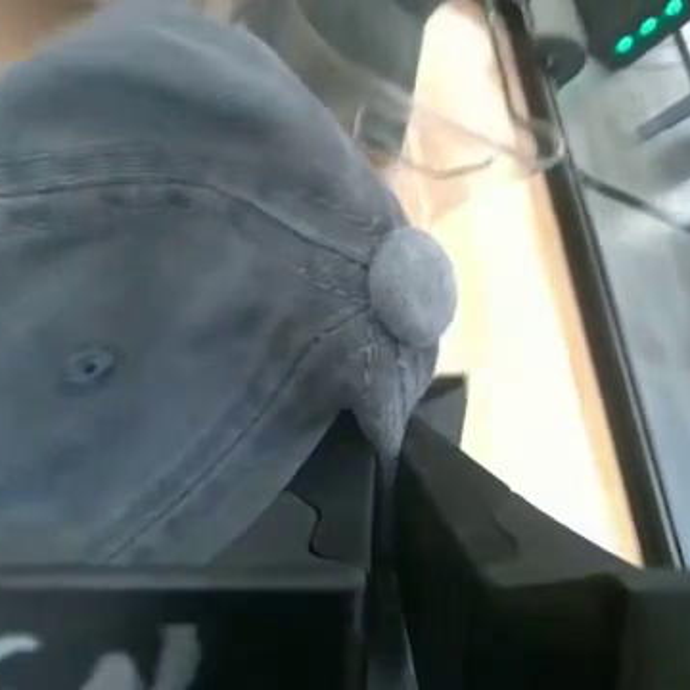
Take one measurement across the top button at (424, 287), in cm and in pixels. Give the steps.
Real size ≈ 1.5 cm
Edge pixels: (368, 287), (455, 287)
Size in pixels = 455 − 368 = 87 px
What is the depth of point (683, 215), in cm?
305.8
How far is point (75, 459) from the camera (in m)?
0.12
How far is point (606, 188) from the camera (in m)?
2.68
